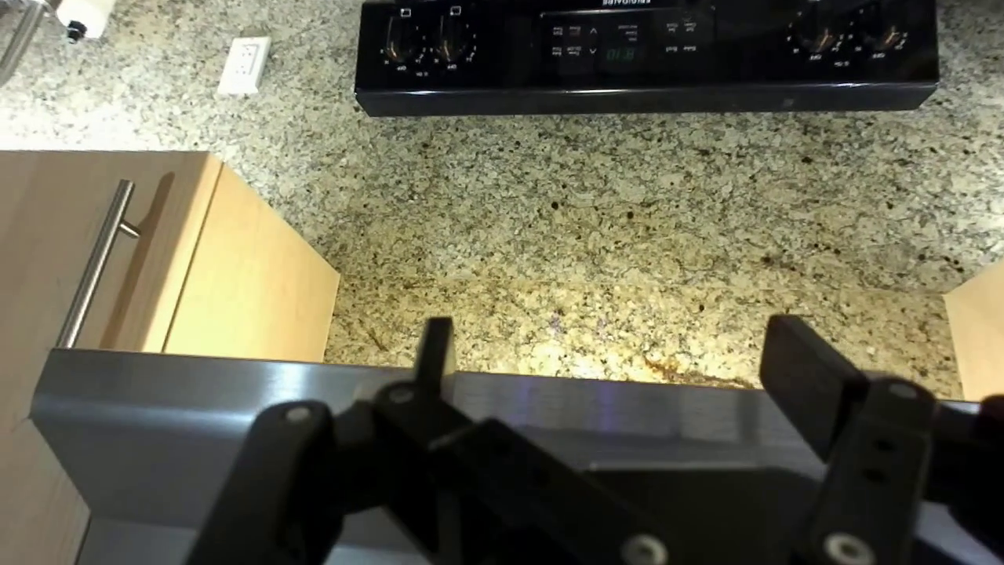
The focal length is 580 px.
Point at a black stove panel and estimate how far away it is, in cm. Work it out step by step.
Position in the image: (650, 56)
Edges: (358, 58), (938, 58)
Size in pixels = 938 − 358 = 580 px
Real size ≈ 75.6 cm
Depth = focal length × real size / size in pixels = 580 × 75.6 / 580 = 75.6 cm
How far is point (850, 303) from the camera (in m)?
0.708
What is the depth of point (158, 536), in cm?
40.3
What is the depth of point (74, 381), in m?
0.302
